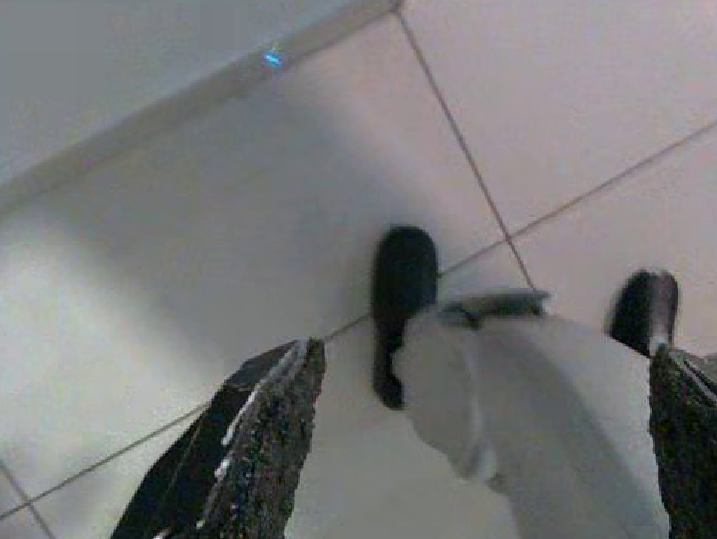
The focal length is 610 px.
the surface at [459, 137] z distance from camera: 641 millimeters
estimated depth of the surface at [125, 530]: 72 millimeters
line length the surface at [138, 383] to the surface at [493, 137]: 448 millimeters
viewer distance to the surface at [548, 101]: 648 millimeters
